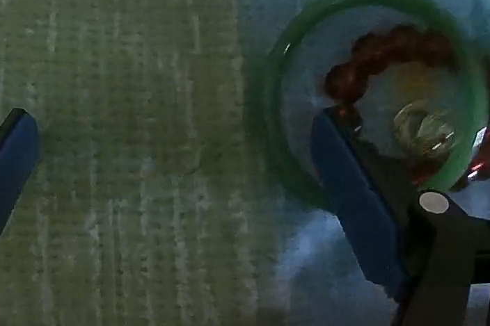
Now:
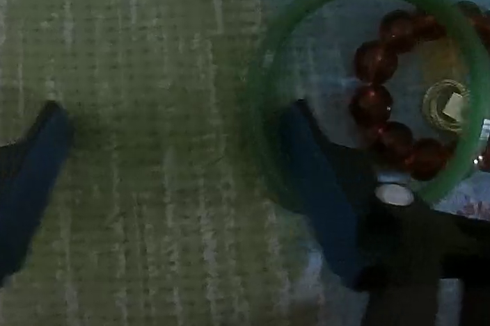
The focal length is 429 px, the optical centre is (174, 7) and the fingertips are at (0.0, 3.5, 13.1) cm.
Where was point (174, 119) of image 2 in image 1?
[152, 130]
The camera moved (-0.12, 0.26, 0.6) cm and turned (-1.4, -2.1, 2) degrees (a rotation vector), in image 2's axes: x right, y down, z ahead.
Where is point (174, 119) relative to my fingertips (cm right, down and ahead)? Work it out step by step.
Match in image 1: (152, 130)
Lens distortion: small
Corrected for the turn = (152, 130) rotated by (1.4, 2.1, -2) degrees = (172, 119)
Shift in x = 172 − 174 = -2 px, too small to triangulate
Depth by eye ≈ 11.5 cm
Right of the camera = (x − centre x) × depth / focal length = (174 − 174) × 11.5 / 429 = 0.0 cm
Down from the camera = (y − centre y) × depth / focal length = (119 − 7) × 11.5 / 429 = 3.0 cm
Offset = (right, down, depth) − fingertips = (0.0, 3.0, 11.5) − (0.0, 3.5, 13.1) = (0.0, -0.5, -1.6) cm
Between the fingers? yes
